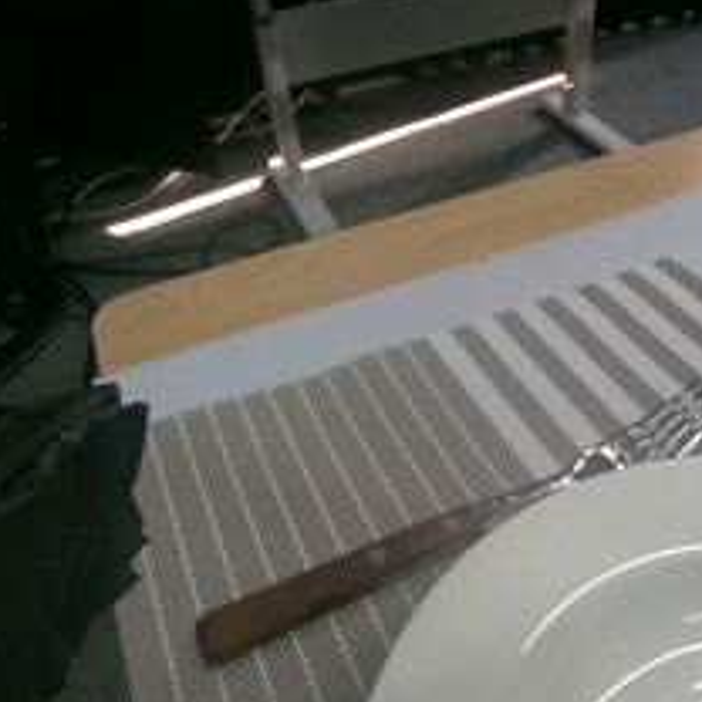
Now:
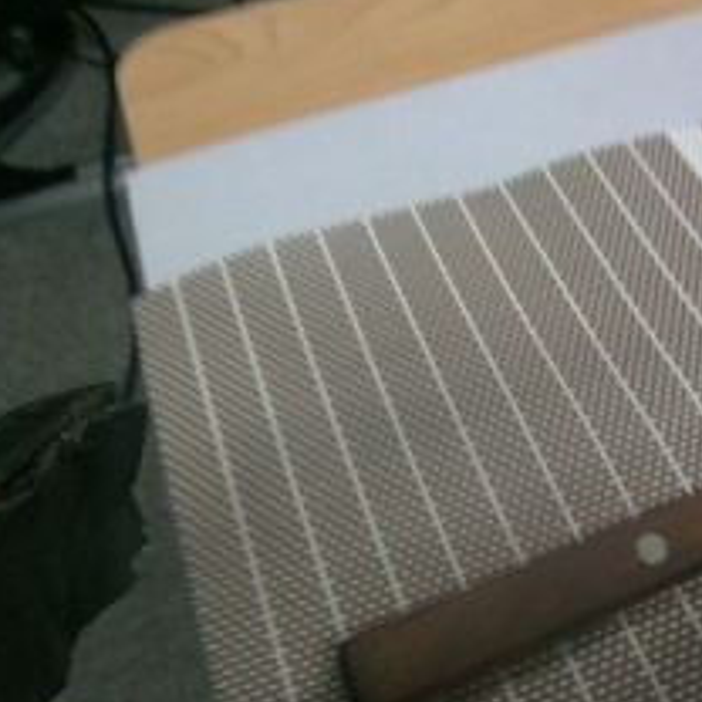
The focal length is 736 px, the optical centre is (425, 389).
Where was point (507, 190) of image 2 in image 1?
[327, 376]
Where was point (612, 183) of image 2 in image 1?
[390, 368]
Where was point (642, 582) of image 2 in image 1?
[375, 573]
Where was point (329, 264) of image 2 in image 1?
[213, 424]
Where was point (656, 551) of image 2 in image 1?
[380, 556]
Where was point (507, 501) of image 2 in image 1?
[307, 545]
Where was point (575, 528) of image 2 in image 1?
[343, 552]
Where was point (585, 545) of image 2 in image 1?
[346, 557]
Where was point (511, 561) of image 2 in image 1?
[303, 570]
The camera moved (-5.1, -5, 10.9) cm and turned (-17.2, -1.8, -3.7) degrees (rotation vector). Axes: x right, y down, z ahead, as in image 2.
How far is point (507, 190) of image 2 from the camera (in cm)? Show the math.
In image 1: (327, 376)
Lens distortion: small
Without the rotation = (327, 376) rotated by (17.2, 1.8, 3.7) degrees = (354, 141)
Disparity in x = 354 − 507 = -153 px
Pixels from centre = 354 − 425 = -71 px
Depth = (focal length × move right − pixels from centre × move ahead) ÷ disparity = (736 × (-5.1) − (-71) × 10.9) ÷ (-153) = (-3753.6 − (-773.9)) ÷ (-153) = -2979.7 ÷ (-153) = 19.5 cm
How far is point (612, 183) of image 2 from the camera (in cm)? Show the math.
In image 1: (390, 368)
Lens distortion: small
Without the rotation = (390, 368) rotated by (17.2, 1.8, 3.7) degrees = (421, 137)
Disparity in x = 421 − 612 = -191 px
Pixels from centre = 421 − 425 = -4 px
Depth = (focal length × move right − pixels from centre × move ahead) ÷ disparity = (736 × (-5.1) − (-4) × 10.9) ÷ (-191) = (-3753.6 − (-43.6)) ÷ (-191) = -3710 ÷ (-191) = 19.4 cm
